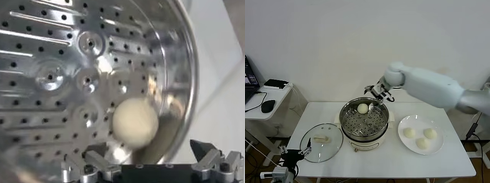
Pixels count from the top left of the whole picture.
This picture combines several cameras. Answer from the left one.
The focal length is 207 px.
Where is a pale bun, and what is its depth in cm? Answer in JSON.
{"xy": [135, 122], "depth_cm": 30.0}
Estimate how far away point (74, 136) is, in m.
0.29
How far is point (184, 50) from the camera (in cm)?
31.5
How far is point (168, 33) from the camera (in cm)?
32.7
